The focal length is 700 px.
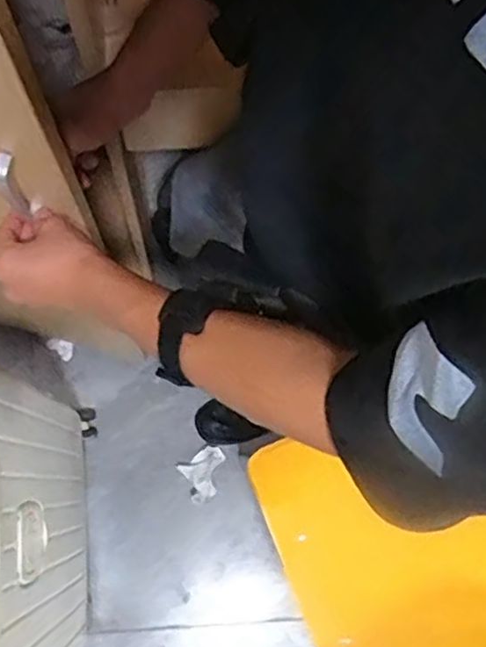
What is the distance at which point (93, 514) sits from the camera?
1253 mm

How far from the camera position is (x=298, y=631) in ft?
4.047

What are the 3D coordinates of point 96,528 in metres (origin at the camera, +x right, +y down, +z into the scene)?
(-0.265, 0.369, 1.248)

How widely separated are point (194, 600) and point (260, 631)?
129 millimetres

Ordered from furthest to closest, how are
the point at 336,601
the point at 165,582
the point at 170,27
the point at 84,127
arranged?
1. the point at 165,582
2. the point at 336,601
3. the point at 84,127
4. the point at 170,27

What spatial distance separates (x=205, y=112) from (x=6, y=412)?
0.394 m

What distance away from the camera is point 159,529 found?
1248 mm

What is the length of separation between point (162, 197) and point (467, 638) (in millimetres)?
914

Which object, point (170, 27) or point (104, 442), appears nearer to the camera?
point (170, 27)

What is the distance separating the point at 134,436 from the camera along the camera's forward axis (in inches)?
50.83

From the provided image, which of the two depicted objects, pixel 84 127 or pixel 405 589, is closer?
pixel 84 127

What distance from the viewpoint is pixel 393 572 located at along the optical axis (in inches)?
35.34

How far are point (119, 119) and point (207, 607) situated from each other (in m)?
0.963

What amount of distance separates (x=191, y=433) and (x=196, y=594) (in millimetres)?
288

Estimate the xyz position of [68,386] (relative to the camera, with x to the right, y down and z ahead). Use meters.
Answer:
(-0.324, 0.117, 1.280)

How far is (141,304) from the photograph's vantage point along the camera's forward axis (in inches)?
18.57

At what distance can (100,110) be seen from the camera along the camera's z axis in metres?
0.549

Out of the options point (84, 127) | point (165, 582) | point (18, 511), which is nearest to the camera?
point (84, 127)

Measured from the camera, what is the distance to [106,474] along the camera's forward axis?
1.270 m

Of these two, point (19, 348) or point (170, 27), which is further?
point (19, 348)

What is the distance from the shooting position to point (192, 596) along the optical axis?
49.07 inches

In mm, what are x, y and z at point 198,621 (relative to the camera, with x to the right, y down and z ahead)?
(-81, 534, 1244)

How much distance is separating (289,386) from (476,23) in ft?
0.716
